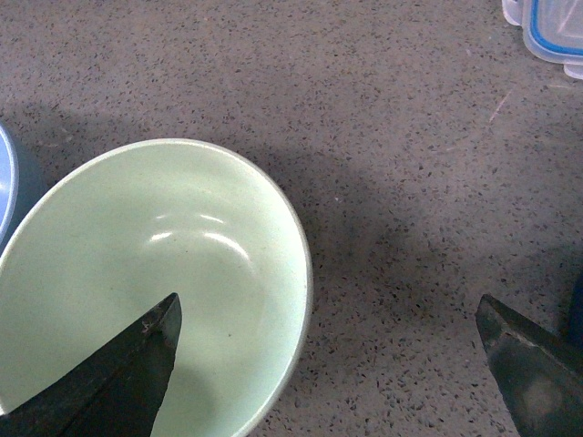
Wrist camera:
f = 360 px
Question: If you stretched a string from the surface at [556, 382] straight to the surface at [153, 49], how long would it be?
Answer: approx 29.2 centimeters

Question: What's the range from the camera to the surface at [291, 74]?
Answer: That's 24.2 centimeters.

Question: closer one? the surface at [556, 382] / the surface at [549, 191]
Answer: The surface at [556, 382] is in front.

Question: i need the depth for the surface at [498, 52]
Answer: Estimated at 23.1 centimeters.

